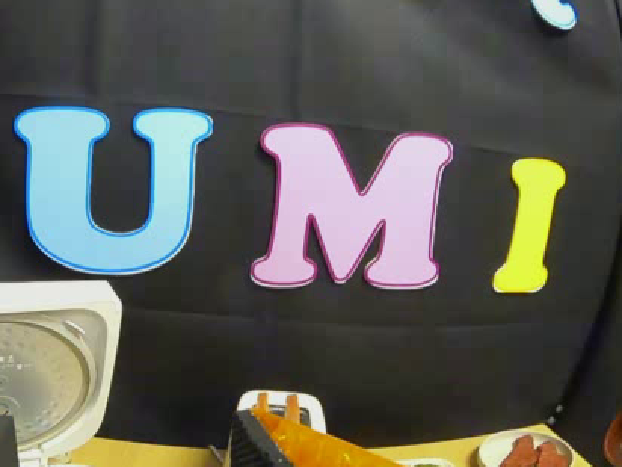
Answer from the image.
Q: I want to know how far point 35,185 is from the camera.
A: 0.673 m.
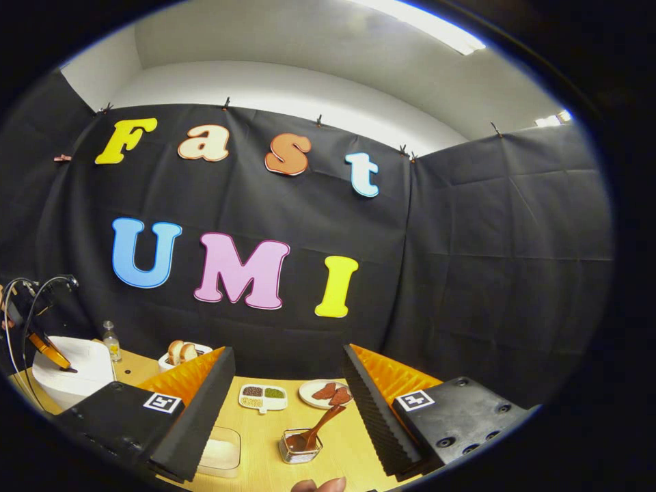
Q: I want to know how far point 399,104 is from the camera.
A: 1.462 m.
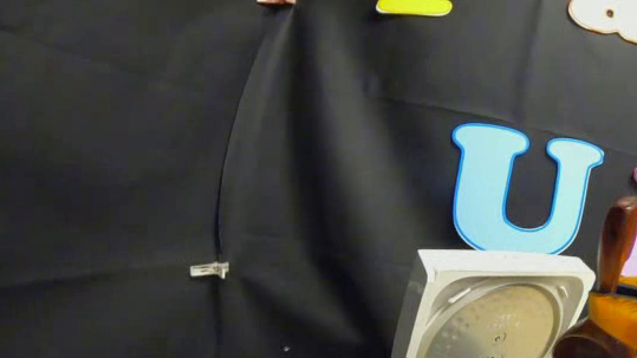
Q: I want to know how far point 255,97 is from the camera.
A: 0.887 m.
